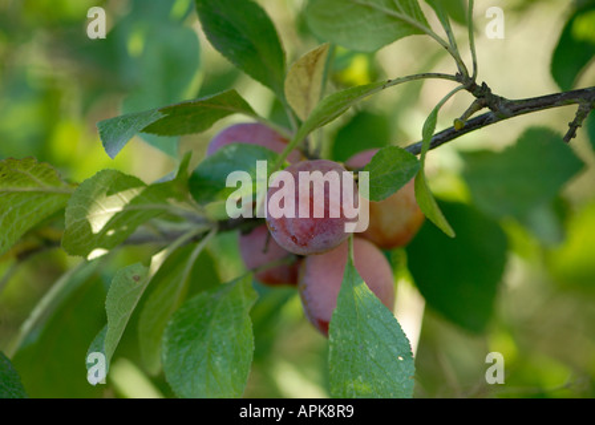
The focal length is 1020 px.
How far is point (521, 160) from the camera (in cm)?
45.3
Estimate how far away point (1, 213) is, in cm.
33.9
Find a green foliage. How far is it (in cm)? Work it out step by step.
Position in the image: (171, 120)
Edge pixels: (100, 136), (246, 102)
Size in pixels = sqrt((246 - 100)^2 + (136 - 102)^2) = 150 px
True size: about 5.0 cm
Distance from the camera = focal length * true size / size in pixels = 1020 * 5.0 / 150 = 34.0 cm
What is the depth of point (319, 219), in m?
0.32
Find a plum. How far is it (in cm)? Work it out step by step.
Position in the image: (391, 211)
Edge pixels: (364, 150), (405, 245)
Size in pixels = sqrt((405 - 364)^2 + (245 - 150)^2) = 103 px
True size: about 3.7 cm
Distance from the camera = focal length * true size / size in pixels = 1020 * 3.7 / 103 = 36.6 cm
